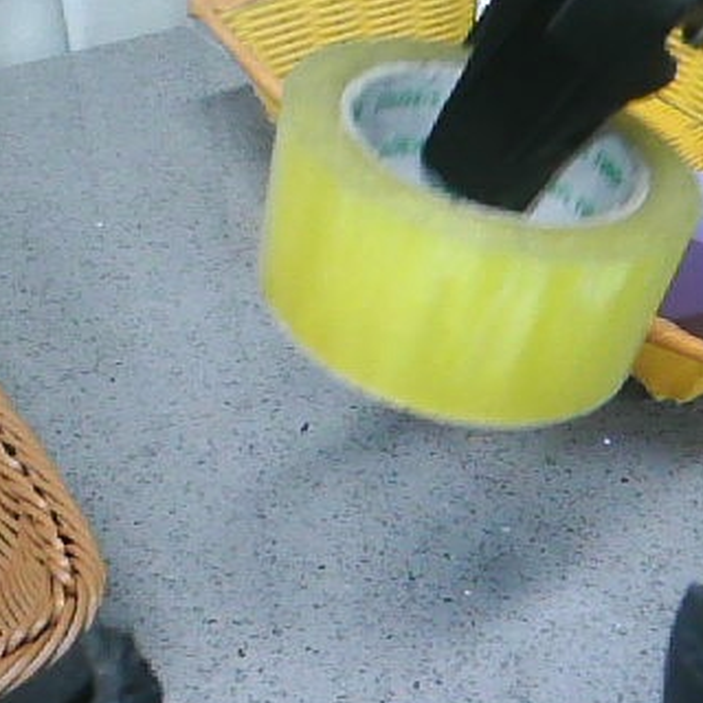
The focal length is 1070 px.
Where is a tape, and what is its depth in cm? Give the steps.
Location: (464, 310)
Opposite edges: (273, 163), (650, 320)
Size in pixels = √((650 − 273)² + (320 − 163)²) = 408 px
Physical size ≈ 10.0 cm
Depth = focal length × physical size / size in pixels = 1070 × 10.0 / 408 = 26.2 cm
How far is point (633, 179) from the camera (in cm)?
28.0
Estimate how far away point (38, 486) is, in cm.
33.5
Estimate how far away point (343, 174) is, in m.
0.242
